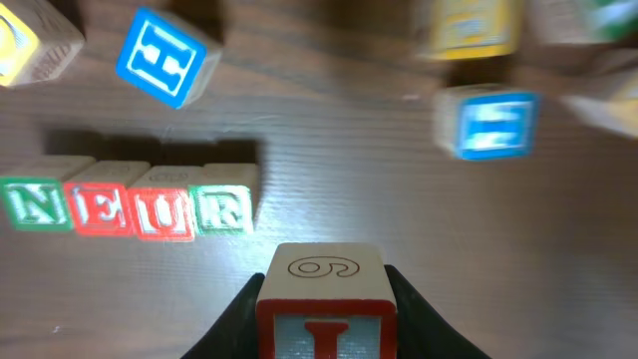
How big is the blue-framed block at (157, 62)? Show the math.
Real size ≈ 3.0 cm
Opposite edges: (142, 89), (178, 27)
Size in the image = sqrt((178 - 142)^2 + (89 - 27)^2) = 72 px
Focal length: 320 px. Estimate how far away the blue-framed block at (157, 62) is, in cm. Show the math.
Distance from the camera = focal length * real size / size in the image = 320 * 3.0 / 72 = 13.3 cm
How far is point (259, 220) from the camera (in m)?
0.20
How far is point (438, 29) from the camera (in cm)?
13.3
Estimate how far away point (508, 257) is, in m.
0.22
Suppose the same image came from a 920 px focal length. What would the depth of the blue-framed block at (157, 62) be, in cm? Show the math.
Distance from the camera = focal length * real size / size in the image = 920 * 3.0 / 72 = 38.3 cm
